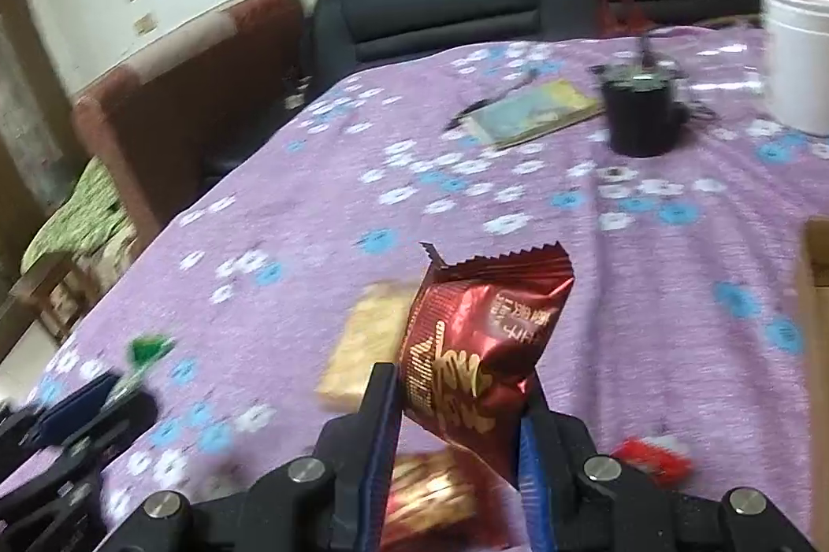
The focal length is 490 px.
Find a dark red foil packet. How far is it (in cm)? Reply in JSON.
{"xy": [486, 343], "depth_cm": 10.1}
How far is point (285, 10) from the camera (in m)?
1.58
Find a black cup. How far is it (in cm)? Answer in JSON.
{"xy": [644, 115], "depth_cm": 31.3}
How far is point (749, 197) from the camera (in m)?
0.26
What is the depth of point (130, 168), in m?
1.11
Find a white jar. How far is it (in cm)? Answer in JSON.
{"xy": [817, 68], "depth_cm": 26.2}
